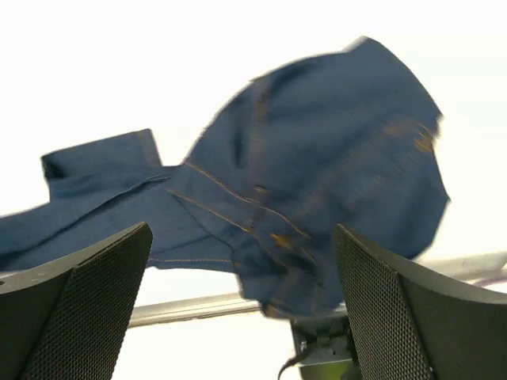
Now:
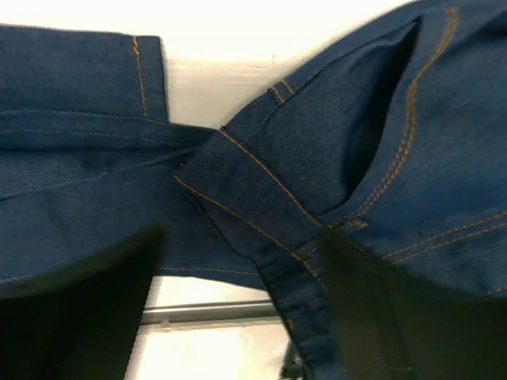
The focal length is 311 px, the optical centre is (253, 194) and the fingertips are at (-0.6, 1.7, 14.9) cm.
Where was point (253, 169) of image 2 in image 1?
[201, 176]
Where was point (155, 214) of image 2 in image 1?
[162, 215]
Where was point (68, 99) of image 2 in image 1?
[115, 164]
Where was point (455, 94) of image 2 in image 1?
[281, 107]
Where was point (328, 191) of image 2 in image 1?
[234, 174]
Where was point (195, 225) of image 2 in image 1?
[184, 219]
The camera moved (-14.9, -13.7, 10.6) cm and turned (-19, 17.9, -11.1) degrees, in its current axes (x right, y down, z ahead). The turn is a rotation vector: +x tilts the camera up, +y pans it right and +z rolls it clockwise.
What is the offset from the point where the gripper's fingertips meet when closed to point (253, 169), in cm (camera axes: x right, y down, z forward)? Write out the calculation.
In image 1: (201, 176)
Lens distortion: small
With the camera's turn undone = (201, 176) rotated by (19, -17.9, 11.1) degrees = (98, 34)
Shift in x = 98 - 253 = -155 px
Pixels from centre = 98 - 253 = -155 px
Depth = (focal length × move right - pixels from centre × move ahead) / shift = (311 × (-14.9) - (-155) × 10.6) / (-155) = (-4633.9 - (-1643)) / (-155) = -2990.9 / (-155) = 19.3 cm
Right of the camera = (x - centre x) × depth / focal length = (253 - 253) × 19.3 / 311 = 0.0 cm
Down from the camera = (y - centre y) × depth / focal length = (169 - 194) × 19.3 / 311 = -1.6 cm
From the fingertips = (right, down, depth) - fingertips = (0.0, -1.6, 19.3) - (-0.6, 1.7, 14.9) = (0.6, -3.3, 4.4) cm
Between the fingers? no
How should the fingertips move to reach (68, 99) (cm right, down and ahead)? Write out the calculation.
In image 1: (115, 164)
Lens distortion: small
With the camera's turn undone = (115, 164) rotated by (19, -17.9, 11.1) degrees = (-31, -20)
Shift in y = -20 - 99 = -119 px
Pixels from centre = -20 - 194 = -214 px
Depth = (focal length × move down - pixels from centre × move ahead) / shift = (311 × (-13.7) - (-214) × 10.6) / (-119) = (-4260.7 - (-2268.4)) / (-119) = -1992.3 / (-119) = 16.7 cm
Right of the camera ≈ -10.1 cm
Down from the camera ≈ -5.2 cm
From the fingertips = (right, down, depth) - fingertips = (-10.1, -5.2, 16.7) - (-0.6, 1.7, 14.9) = (-9.5, -6.9, 1.8) cm
Between the fingers? no
